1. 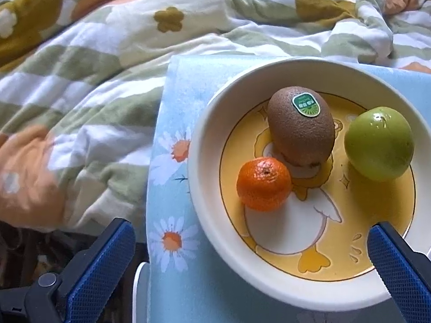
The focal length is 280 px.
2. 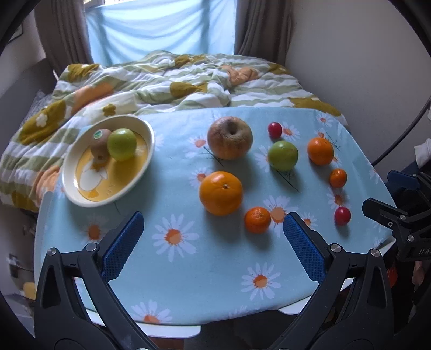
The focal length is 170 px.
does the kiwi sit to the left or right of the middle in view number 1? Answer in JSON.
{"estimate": "right"}
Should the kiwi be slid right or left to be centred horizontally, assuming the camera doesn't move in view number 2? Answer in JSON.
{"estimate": "right"}
